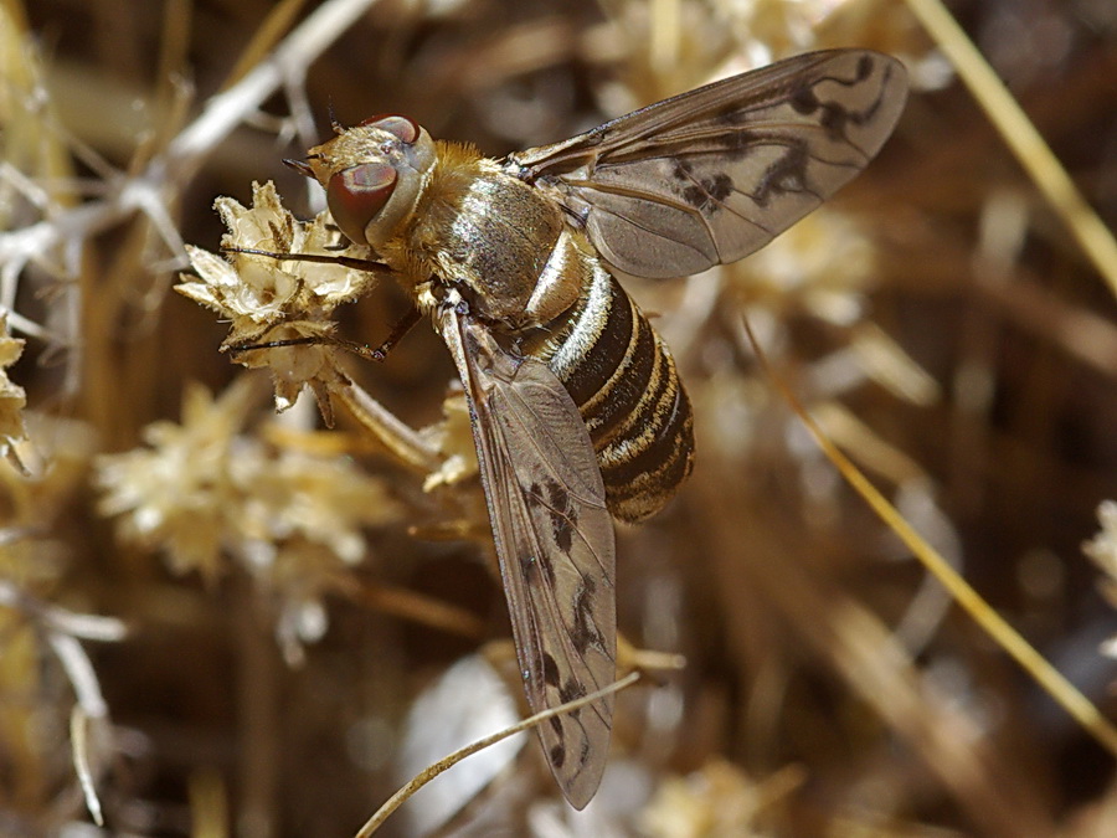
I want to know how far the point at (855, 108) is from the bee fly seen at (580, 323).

Approximately 9mm.

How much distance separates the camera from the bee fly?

Somewhere near 42mm.

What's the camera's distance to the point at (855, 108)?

It's 45mm away.

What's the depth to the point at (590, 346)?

Looks like 42mm.

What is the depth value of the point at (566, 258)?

The point at (566, 258) sits about 42mm away.

